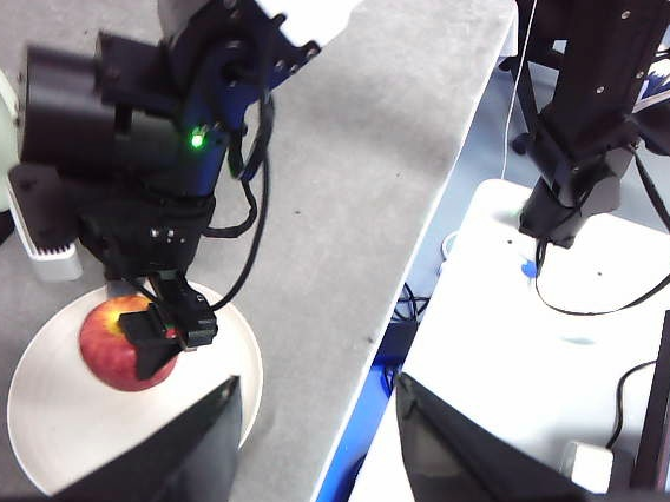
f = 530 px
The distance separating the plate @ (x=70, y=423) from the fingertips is 0.375 m.
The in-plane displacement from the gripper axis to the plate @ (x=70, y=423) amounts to 0.202 m to the left and 0.188 m down.
